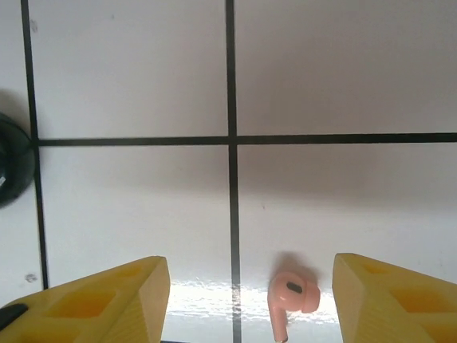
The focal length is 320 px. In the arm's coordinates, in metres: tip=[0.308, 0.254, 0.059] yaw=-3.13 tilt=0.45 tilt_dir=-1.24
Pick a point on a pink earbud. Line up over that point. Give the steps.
Pink earbud: at (293, 293)
Spot straight below the gripper: (266, 226)
Error right in the picture ~ 0.012 m
Error up in the picture ~ -0.025 m
Picture right, in the arm's axes = (cos(yaw), sin(yaw)) = (cos(-3.13), sin(-3.13)) = (-1.000, -0.012)
Picture up, in the arm's axes = (-sin(yaw), cos(yaw)) = (0.012, -1.000)
Move = error right * picture right + error up * picture up = 0.012 * (-1.000, -0.012) + (-0.025) * (0.012, -1.000) = (-0.012, 0.025) m
Goal = tip + move = (0.308, 0.254) + (-0.012, 0.025) = (0.296, 0.279) m
Distance to move = sqrt((-0.012)**2 + 0.025**2) = 0.028 m
Lined up before moving (within 0.02 m)? 0.028 >= 0.02, so no
